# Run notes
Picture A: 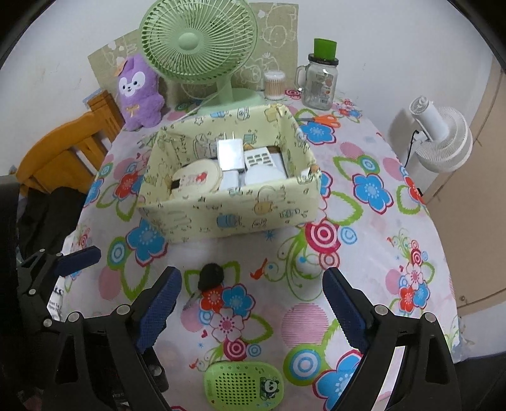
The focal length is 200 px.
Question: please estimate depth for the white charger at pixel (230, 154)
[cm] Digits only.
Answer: 26.9

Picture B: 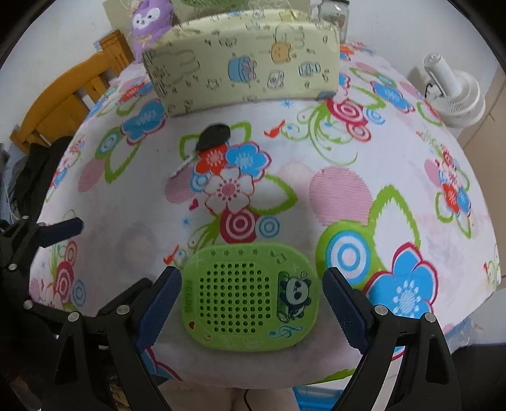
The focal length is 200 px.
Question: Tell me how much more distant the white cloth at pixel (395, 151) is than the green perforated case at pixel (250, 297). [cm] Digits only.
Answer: 4.4

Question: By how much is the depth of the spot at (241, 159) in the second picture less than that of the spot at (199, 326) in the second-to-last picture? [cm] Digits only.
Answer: 3.8

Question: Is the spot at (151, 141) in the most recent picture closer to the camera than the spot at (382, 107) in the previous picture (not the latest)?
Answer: Yes

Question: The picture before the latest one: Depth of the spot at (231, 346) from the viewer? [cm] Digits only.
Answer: 19.0

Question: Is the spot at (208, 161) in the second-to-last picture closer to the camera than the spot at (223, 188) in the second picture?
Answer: No

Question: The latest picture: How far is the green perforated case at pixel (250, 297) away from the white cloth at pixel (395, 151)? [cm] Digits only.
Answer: 20.1

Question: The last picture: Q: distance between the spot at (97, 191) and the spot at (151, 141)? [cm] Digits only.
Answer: 8.8

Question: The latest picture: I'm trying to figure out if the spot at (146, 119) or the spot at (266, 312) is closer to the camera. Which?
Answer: spot at (266, 312)

